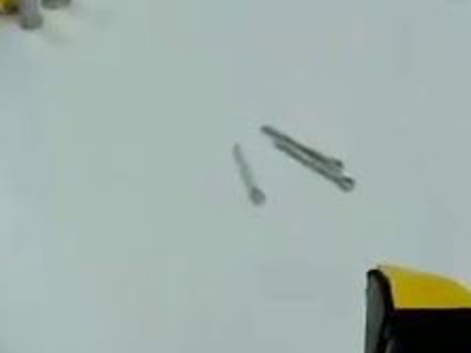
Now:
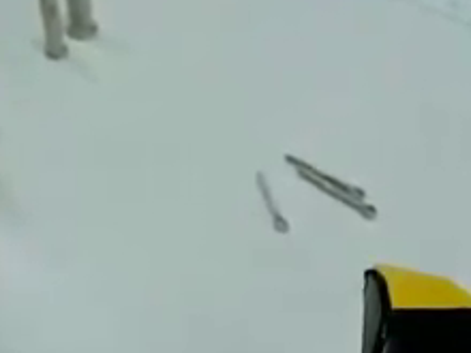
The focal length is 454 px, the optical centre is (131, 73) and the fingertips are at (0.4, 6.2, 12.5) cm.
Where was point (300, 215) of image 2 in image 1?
[277, 186]
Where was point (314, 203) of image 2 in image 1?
[290, 175]
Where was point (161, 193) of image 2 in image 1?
[137, 166]
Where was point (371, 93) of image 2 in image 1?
[350, 63]
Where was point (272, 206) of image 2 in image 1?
[249, 178]
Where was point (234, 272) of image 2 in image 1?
[211, 247]
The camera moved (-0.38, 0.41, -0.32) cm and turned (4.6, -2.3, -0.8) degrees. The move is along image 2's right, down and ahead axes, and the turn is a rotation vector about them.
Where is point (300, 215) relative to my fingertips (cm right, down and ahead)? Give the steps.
Match in image 1: (277, 186)
Lens distortion: too large to triangulate
Depth by eye: about 21.8 cm
Right of the camera: about 8.8 cm
Down from the camera: about 7.4 cm
From the fingertips = (right, down, depth) - fingertips = (8.8, 7.4, 21.8) - (0.4, 6.2, 12.5) = (8.4, 1.2, 9.3) cm
Would the fingertips close on that exact spot? no
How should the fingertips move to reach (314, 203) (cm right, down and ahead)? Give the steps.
Match in image 1: (290, 175)
Lens distortion: too large to triangulate
Depth by eye: about 22.3 cm
Right of the camera: about 9.8 cm
Down from the camera: about 7.0 cm
From the fingertips = (right, down, depth) - fingertips = (9.8, 7.0, 22.3) - (0.4, 6.2, 12.5) = (9.4, 0.8, 9.8) cm
Would the fingertips close on that exact spot? no
